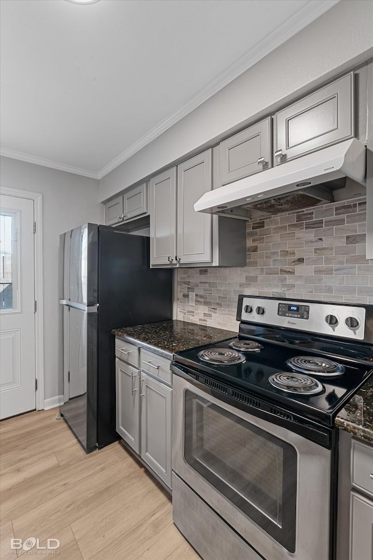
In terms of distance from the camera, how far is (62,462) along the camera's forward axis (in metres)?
2.05

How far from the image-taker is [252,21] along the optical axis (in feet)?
4.12

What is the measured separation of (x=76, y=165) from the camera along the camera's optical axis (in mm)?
2885

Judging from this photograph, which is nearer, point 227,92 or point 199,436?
point 199,436

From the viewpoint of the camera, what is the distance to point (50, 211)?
112 inches

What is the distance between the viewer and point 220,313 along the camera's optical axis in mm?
2188

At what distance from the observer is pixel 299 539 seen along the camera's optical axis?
36.9 inches

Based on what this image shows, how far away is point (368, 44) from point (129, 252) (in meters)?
1.82

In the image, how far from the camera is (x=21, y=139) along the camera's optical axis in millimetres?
2354

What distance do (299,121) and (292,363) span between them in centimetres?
114

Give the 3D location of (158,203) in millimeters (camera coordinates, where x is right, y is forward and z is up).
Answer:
(-231, 2271, 628)

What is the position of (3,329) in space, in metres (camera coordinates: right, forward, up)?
(-1.72, 2.61, -0.47)

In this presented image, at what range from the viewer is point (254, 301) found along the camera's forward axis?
1.86 m

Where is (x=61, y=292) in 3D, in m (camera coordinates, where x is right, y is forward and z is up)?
(-1.25, 2.79, -0.13)

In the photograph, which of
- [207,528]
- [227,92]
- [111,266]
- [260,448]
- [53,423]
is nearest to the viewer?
[260,448]

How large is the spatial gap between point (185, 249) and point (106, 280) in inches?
26.1

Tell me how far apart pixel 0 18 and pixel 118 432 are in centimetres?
256

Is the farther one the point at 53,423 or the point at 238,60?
the point at 53,423

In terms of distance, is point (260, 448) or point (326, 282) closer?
point (260, 448)

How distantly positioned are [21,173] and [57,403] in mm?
2343

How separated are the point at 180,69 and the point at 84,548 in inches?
102

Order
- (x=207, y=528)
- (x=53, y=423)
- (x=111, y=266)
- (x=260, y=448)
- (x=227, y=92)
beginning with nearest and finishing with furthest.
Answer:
(x=260, y=448), (x=207, y=528), (x=227, y=92), (x=111, y=266), (x=53, y=423)

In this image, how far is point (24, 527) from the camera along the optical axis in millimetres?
1541
